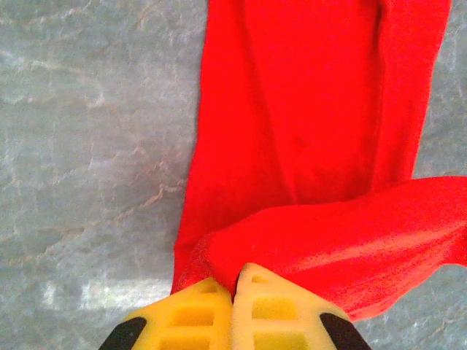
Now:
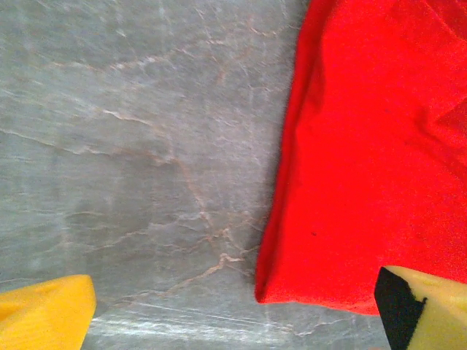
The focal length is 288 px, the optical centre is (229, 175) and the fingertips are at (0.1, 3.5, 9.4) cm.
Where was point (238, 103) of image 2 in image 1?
[159, 47]
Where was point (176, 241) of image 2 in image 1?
[117, 175]
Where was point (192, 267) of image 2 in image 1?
[134, 197]
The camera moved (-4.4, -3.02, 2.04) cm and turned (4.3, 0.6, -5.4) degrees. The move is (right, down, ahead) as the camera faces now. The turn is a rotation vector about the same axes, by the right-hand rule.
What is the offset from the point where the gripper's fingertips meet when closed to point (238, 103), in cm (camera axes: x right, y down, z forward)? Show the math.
Match in image 1: (159, 47)
Lens distortion: small
With the camera's turn undone = (159, 47) rotated by (-4.3, -0.6, 5.4) degrees = (169, 66)
Shift in x = 169 − 238 = -69 px
Pixels from centre = 169 − 229 = -60 px
Depth = (focal length × move right − pixels from centre × move ahead) ÷ shift = (288 × (-4.4) − (-60) × 2.04) ÷ (-69) = (-1267.2 − (-122.4)) ÷ (-69) = -1144.8 ÷ (-69) = 16.6 cm
Right of the camera = (x − centre x) × depth ÷ focal length = (238 − 229) × 16.6 ÷ 288 = 0.5 cm
Down from the camera = (y − centre y) × depth ÷ focal length = (103 − 175) × 16.6 ÷ 288 = -4.2 cm
From the fingertips = (right, down, depth) − fingertips = (0.5, -4.2, 16.6) − (0.1, 3.5, 9.4) = (0.4, -7.7, 7.2) cm
If I closed now, would that point be between the fingertips? no
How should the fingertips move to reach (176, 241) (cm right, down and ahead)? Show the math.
Match in image 1: (117, 175)
Lens distortion: small
With the camera's turn undone = (117, 175) rotated by (-4.3, -0.6, 5.4) degrees = (113, 186)
Shift in x = 113 − 176 = -63 px
Pixels from centre = 113 − 229 = -116 px
Depth = (focal length × move right − pixels from centre × move ahead) ÷ shift = (288 × (-4.4) − (-116) × 2.04) ÷ (-63) = (-1267.2 − (-236.64)) ÷ (-63) = -1030.56 ÷ (-63) = 16.4 cm
Right of the camera = (x − centre x) × depth ÷ focal length = (176 − 229) × 16.4 ÷ 288 = -3.0 cm
Down from the camera = (y − centre y) × depth ÷ focal length = (241 − 175) × 16.4 ÷ 288 = 3.8 cm
From the fingertips = (right, down, depth) − fingertips = (-3.0, 3.8, 16.4) − (0.1, 3.5, 9.4) = (-3.1, 0.3, 7.0) cm
If I closed now, would that point be between the fingertips? no
